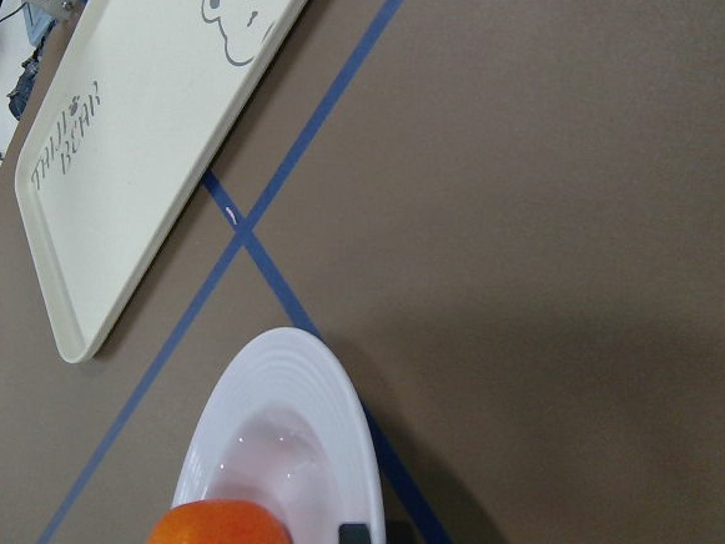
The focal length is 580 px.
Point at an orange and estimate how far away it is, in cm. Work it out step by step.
Location: (205, 522)
Opposite edges: (159, 522), (278, 522)
Span in the image = 278 - 159 = 119 px
True span ≈ 4.7 cm
Distance = focal length * true span / span in the image = 580 * 4.7 / 119 = 22.9 cm
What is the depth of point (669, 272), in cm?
17.7
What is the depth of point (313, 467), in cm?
23.2
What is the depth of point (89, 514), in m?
0.392
